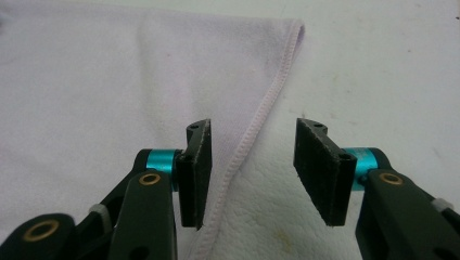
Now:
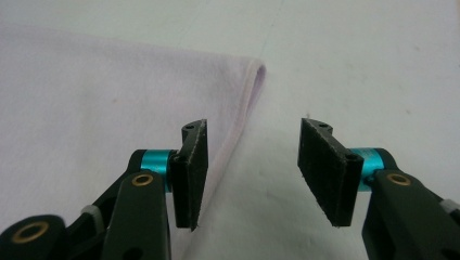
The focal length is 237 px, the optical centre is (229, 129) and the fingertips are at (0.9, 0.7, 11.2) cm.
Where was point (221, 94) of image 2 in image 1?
[267, 49]
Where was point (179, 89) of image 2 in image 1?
[226, 48]
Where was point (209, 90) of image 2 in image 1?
[255, 47]
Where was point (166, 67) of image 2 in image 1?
[213, 30]
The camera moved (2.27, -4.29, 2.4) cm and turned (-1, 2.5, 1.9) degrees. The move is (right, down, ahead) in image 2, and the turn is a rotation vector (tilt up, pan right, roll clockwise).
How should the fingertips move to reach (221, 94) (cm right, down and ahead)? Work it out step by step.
Same point in image 1: (267, 49)
Lens distortion: small
Without the rotation = (267, 49) rotated by (1, -2.5, -1.9) degrees = (254, 44)
Disparity in y = 44 - 94 = -50 px
Pixels from centre = 44 - 129 = -85 px
Depth = (focal length * move down - pixels from centre * move ahead) / disparity = (237 * (-4.29) - (-85) * 2.4) / (-50) = (-1016.73 - (-204)) / (-50) = -812.73 / (-50) = 16.3 cm
Right of the camera = (x - centre x) * depth / focal length = (221 - 229) * 16.3 / 237 = -0.6 cm
Down from the camera = (y - centre y) * depth / focal length = (94 - 129) * 16.3 / 237 = -2.4 cm
From the fingertips = (right, down, depth) - fingertips = (-0.6, -2.4, 16.3) - (0.9, 0.7, 11.2) = (-1.5, -3.1, 5.1) cm
If I closed now, would that point be between the fingertips? no
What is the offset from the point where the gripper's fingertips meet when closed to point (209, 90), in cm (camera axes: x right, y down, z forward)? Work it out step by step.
Same point in image 1: (255, 47)
Lens distortion: small
Without the rotation = (255, 47) rotated by (1, -2.5, -1.9) degrees = (242, 42)
Disparity in y = 42 - 90 = -48 px
Pixels from centre = 42 - 129 = -87 px
Depth = (focal length * move down - pixels from centre * move ahead) / disparity = (237 * (-4.29) - (-87) * 2.4) / (-48) = (-1016.73 - (-208.8)) / (-48) = -807.93 / (-48) = 16.8 cm
Right of the camera = (x - centre x) * depth / focal length = (209 - 229) * 16.8 / 237 = -1.4 cm
Down from the camera = (y - centre y) * depth / focal length = (90 - 129) * 16.8 / 237 = -2.8 cm
From the fingertips = (right, down, depth) - fingertips = (-1.4, -2.8, 16.8) - (0.9, 0.7, 11.2) = (-2.3, -3.5, 5.6) cm
If I closed now, would that point be between the fingertips? no
